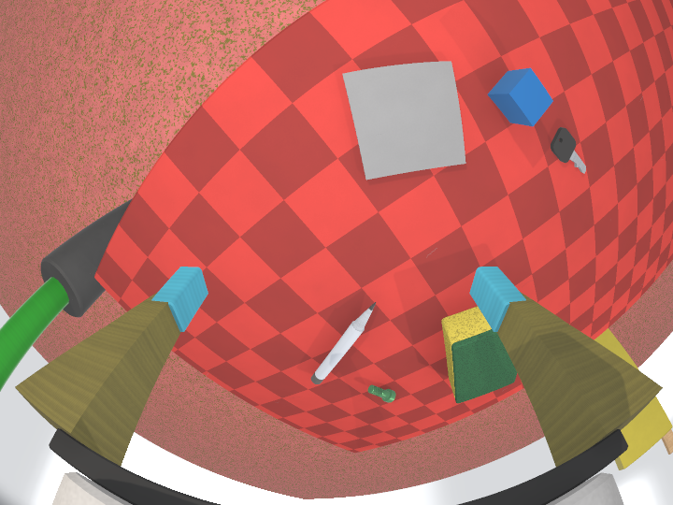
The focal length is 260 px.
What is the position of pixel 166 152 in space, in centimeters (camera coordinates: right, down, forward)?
(-11.7, -6.9, 14.8)

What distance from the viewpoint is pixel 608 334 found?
3.184 feet

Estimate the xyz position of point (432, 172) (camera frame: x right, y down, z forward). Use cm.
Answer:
(6.1, -5.1, 15.5)

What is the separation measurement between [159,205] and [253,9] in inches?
29.29

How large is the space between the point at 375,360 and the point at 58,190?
152.8cm

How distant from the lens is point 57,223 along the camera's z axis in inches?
32.57

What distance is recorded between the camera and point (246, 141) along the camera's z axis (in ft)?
0.482

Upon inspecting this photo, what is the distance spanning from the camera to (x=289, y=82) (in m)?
0.130

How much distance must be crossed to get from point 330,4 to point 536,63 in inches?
5.50

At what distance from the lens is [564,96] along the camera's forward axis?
11.7cm

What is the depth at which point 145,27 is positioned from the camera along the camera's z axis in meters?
0.479

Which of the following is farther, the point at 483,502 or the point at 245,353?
the point at 245,353

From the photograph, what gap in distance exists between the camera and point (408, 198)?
164mm

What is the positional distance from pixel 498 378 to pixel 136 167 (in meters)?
1.111

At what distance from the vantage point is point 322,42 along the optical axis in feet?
0.385

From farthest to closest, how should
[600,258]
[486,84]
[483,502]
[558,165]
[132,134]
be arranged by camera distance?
1. [132,134]
2. [600,258]
3. [558,165]
4. [486,84]
5. [483,502]

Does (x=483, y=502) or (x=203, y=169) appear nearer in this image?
(x=483, y=502)
